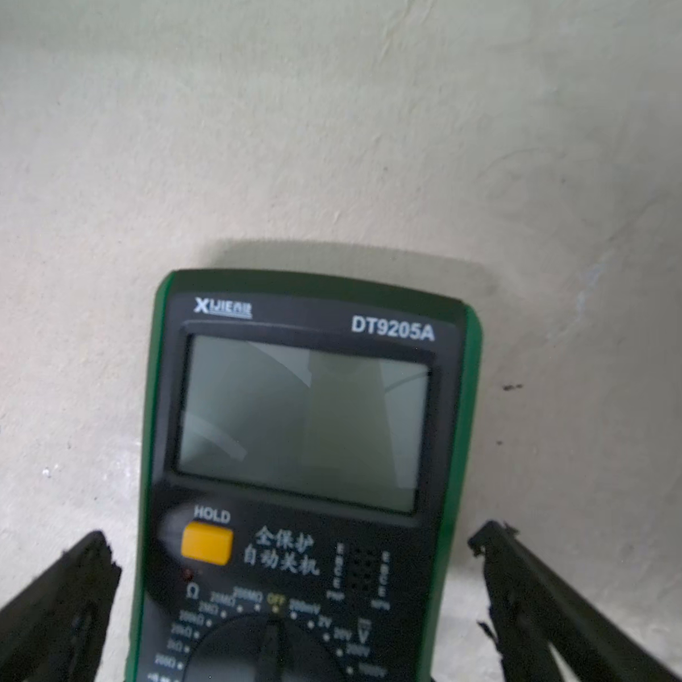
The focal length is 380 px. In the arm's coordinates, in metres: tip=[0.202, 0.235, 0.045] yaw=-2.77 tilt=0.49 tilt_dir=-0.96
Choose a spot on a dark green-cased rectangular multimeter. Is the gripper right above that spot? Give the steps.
Dark green-cased rectangular multimeter: at (306, 425)
Going straight down, the gripper lands at: (299, 552)
Gap right in the image ≈ 0.002 m
Gap up in the image ≈ 0.029 m
Image right, in the arm's axes = (cos(yaw), sin(yaw)) = (cos(-2.77), sin(-2.77)) = (-0.932, -0.363)
Image up, in the arm's axes = (-sin(yaw), cos(yaw)) = (0.363, -0.932)
Move = gap right × image right + gap up × image up = 0.002 × (-0.932, -0.363) + 0.029 × (0.363, -0.932) = (0.009, -0.028) m
Goal = tip + move = (0.202, 0.235) + (0.009, -0.028) = (0.211, 0.207) m
Length of the move = √(0.009² + (-0.028)²) = 0.029 m
Lined up (within 0.02 m)? 0.029 ≥ 0.02, so no
